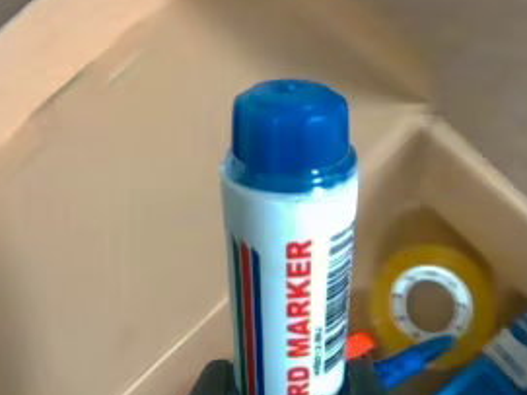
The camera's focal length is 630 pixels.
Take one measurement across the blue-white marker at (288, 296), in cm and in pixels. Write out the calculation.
Real size ≈ 1.3 cm
Edge pixels: (232, 296), (347, 296)
Size in the image = 347 − 232 = 115 px
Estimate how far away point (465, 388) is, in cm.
27.1
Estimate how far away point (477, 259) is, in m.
0.300
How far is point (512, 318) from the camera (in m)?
0.290
